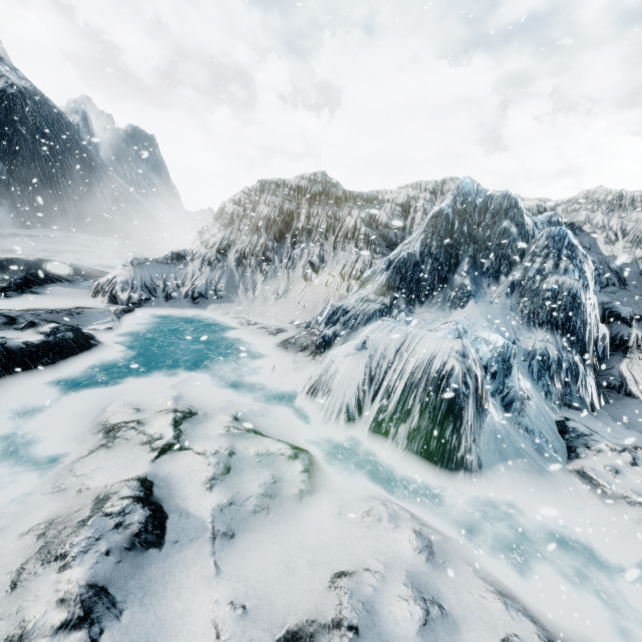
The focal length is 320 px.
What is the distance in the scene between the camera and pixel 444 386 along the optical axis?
4.59m

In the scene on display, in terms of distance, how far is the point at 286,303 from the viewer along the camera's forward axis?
10633mm

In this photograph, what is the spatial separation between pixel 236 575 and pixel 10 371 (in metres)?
4.88

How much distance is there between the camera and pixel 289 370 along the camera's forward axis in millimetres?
6602

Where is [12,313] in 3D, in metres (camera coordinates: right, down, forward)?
(-6.37, -0.16, 6.63)

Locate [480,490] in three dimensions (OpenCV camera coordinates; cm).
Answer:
(204, 216, 410)

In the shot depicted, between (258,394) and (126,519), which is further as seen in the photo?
(258,394)

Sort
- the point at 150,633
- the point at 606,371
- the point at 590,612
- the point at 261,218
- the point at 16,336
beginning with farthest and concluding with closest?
the point at 261,218 → the point at 606,371 → the point at 16,336 → the point at 590,612 → the point at 150,633

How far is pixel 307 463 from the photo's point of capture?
388 centimetres

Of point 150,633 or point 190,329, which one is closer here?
point 150,633

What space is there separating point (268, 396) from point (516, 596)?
4.10m

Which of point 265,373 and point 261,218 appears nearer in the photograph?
point 265,373

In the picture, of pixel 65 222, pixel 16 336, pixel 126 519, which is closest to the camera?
pixel 126 519

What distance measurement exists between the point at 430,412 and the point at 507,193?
9.46 m

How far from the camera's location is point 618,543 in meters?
3.62

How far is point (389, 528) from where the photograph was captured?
3168mm

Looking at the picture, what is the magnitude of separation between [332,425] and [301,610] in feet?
8.71

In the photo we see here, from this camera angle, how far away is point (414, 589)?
2588mm

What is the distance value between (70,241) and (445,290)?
71.4ft

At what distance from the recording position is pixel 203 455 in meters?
3.59

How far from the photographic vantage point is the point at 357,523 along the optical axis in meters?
3.23

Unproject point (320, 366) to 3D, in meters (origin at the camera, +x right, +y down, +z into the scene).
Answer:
(-0.01, 0.83, 5.87)

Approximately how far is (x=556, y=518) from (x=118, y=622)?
4.58m
